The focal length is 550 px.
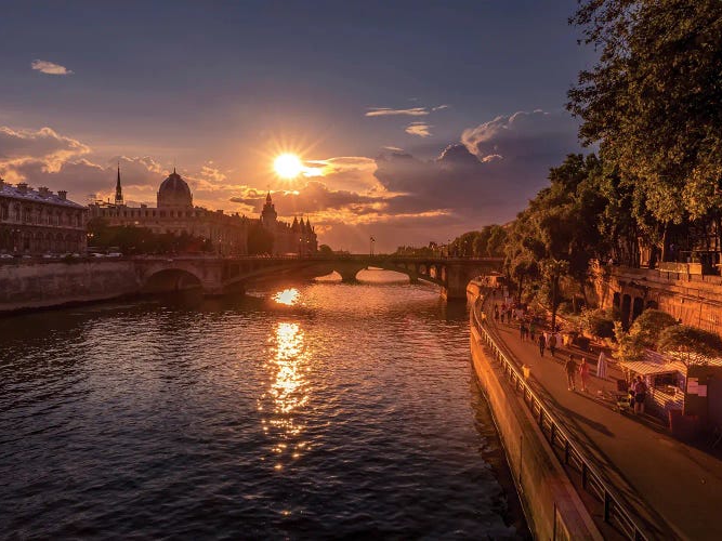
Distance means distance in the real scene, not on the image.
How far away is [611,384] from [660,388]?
5.13 meters

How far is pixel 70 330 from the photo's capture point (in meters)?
61.8

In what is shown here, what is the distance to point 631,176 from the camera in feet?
112

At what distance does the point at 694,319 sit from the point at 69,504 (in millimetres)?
31100

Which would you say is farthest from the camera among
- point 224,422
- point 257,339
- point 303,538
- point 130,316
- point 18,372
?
point 130,316

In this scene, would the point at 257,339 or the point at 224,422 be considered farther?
the point at 257,339

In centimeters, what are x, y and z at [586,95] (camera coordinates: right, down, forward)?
(1387, -1076, 3351)

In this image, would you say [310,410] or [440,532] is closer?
[440,532]

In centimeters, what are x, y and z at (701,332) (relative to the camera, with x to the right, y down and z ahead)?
(1303, 238, 2074)

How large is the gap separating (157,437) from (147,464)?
3.46 m

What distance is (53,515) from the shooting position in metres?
20.0

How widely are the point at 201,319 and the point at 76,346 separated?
22404 millimetres

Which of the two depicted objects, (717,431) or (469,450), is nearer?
(717,431)

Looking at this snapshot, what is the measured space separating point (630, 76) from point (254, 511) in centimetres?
2664

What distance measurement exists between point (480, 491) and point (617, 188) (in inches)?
1174

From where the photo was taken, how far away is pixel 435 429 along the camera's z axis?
2879 cm

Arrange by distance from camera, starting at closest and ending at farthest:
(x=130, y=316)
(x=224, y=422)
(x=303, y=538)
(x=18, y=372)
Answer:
(x=303, y=538), (x=224, y=422), (x=18, y=372), (x=130, y=316)

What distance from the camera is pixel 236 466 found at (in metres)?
24.2

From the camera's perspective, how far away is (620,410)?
2224cm

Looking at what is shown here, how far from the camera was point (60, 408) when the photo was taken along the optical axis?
32484 millimetres

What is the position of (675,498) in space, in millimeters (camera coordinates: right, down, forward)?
(8417, 6089, 14507)

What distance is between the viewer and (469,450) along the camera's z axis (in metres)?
25.8

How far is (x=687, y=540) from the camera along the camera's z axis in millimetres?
12325
